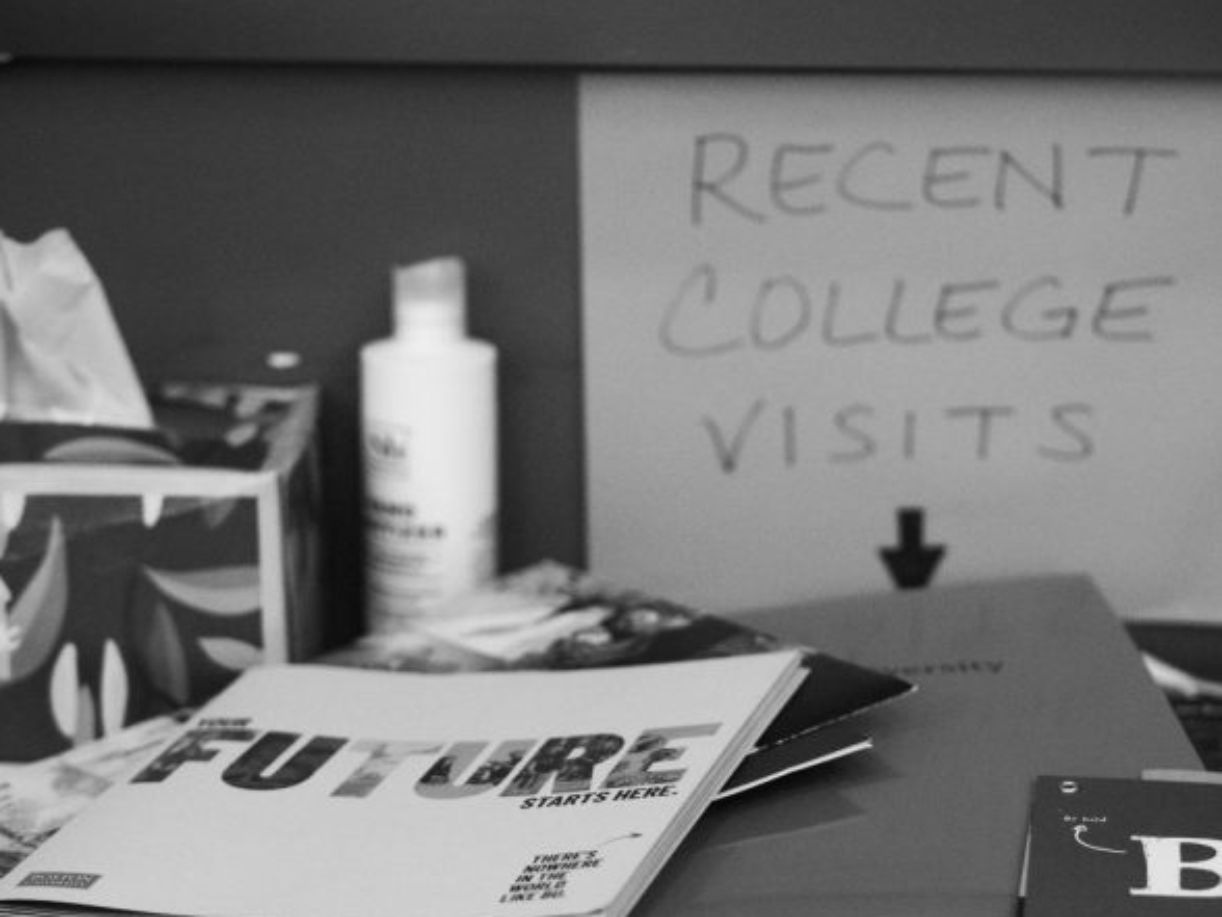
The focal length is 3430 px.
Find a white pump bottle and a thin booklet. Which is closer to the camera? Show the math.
White pump bottle: at (429, 446), depth: about 125.5 cm
Thin booklet: at (414, 799), depth: about 109.6 cm
Comparison: 109.6 < 125.5
Closer: thin booklet
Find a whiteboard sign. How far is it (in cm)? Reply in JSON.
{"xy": [950, 333], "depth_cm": 129.1}
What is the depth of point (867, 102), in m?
1.26
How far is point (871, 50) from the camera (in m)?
1.23
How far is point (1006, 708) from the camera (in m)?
1.18
